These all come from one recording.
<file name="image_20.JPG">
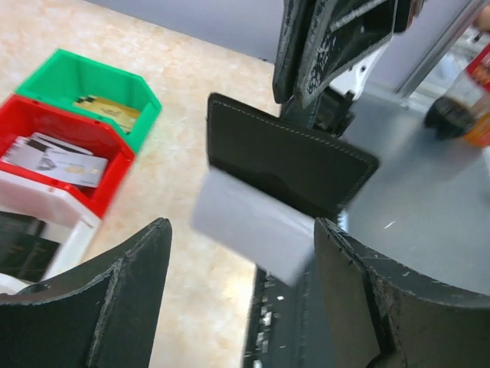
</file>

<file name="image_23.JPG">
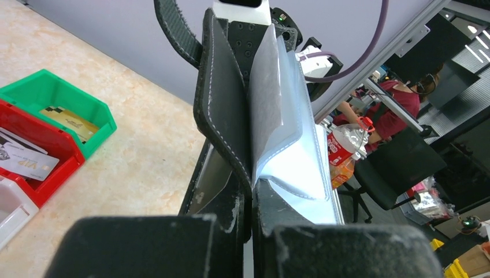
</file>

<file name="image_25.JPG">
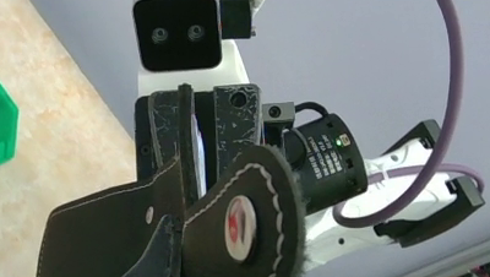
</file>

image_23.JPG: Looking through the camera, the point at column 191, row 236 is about 3.2 cm away.
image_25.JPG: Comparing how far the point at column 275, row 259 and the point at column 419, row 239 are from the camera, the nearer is the point at column 275, row 259.
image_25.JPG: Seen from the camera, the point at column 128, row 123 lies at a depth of 94.2 cm.
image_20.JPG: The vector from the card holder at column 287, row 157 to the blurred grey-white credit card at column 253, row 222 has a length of 5.2 cm.
